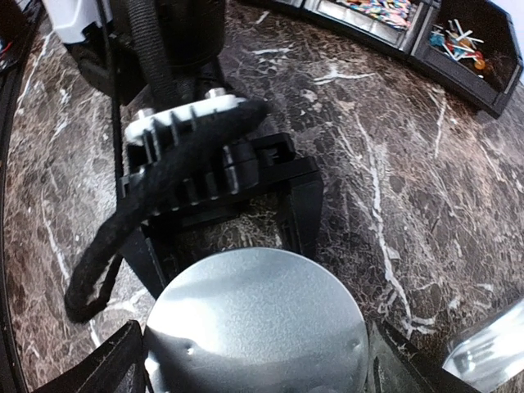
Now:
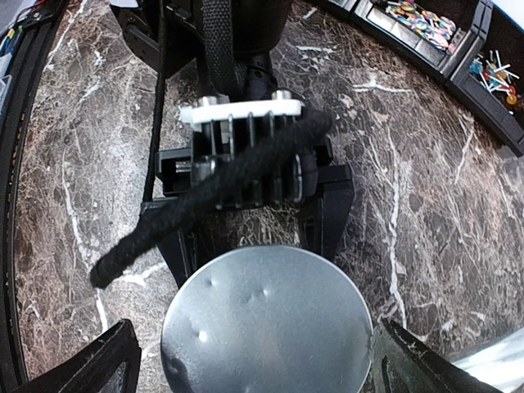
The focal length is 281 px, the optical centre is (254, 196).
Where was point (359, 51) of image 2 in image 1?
[315, 45]
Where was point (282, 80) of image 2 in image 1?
[242, 87]
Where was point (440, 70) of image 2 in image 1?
[399, 47]
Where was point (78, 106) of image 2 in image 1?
[50, 145]
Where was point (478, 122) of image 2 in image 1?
[449, 92]
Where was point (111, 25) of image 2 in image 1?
[73, 62]
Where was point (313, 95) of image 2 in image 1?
[275, 95]
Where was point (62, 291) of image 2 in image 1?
[57, 327]
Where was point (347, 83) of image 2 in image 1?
[308, 77]
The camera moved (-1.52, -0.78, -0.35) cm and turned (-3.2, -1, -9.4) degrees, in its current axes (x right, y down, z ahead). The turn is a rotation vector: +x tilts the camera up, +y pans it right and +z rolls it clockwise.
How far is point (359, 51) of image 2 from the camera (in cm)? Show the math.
In image 1: (315, 45)
Lens distortion: too large to triangulate
Estimated depth: about 26.2 cm
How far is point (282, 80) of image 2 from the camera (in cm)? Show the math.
In image 1: (242, 87)
Lens distortion: too large to triangulate
Estimated depth: about 24.6 cm
